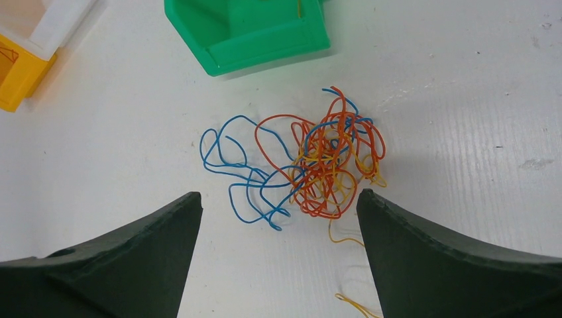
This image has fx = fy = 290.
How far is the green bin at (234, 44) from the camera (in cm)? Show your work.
Actual size ≈ 12.3 cm
Edge pixels: (182, 38), (328, 38)
Size in pixels = 328 − 182 = 146 px
Distance from the camera = focal length × actual size / size in pixels = 290 × 12.3 / 146 = 24.4 cm
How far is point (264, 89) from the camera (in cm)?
28.5
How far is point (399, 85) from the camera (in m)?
0.233
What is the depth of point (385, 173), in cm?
24.0
